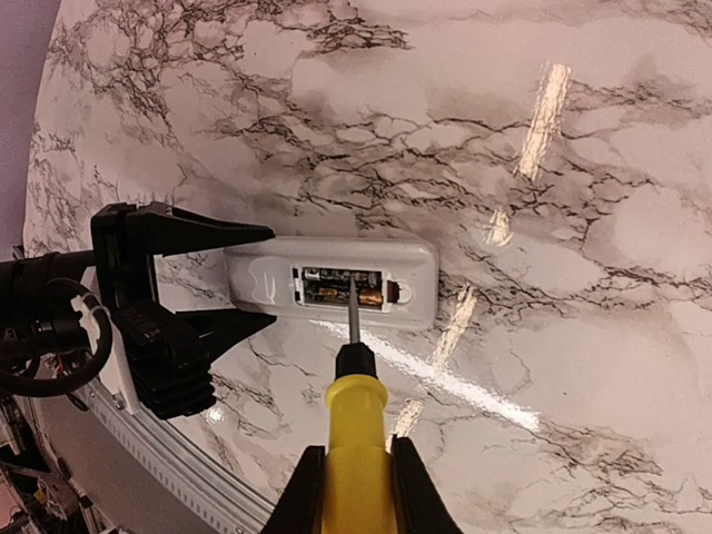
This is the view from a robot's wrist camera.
I need to know which is nearer the camera, the screwdriver at (356,413) or the point at (498,304).

The screwdriver at (356,413).

In terms of distance to the camera, which is greater: the point at (468,117) or the point at (194,465)?

The point at (194,465).

If I'm looking through this camera, how far away is the point at (544,286)? Roughly is fine. Write numbers in words.

Nineteen centimetres.

Tell me the distance from the viewpoint to the point at (636,164). Roughly is fine. Write numbers in words.

Fifteen centimetres.

Which object lies further away from the lens, the point at (238,189) or the point at (556,203)?

The point at (238,189).

Please compute the straight-line distance between the screwdriver at (356,413) and the point at (498,304). Roughly is fine. Write numbers in words.

Thirteen centimetres.

Report the point-to-point distance between the point at (194,465) and the point at (468,117). Roughly is fine. Write numbers in words.

Forty-one centimetres.

How far apart are the point at (556,203) and the point at (636,164) in real space, point to point? Roughly is fine. Write numbers in words.

Five centimetres.

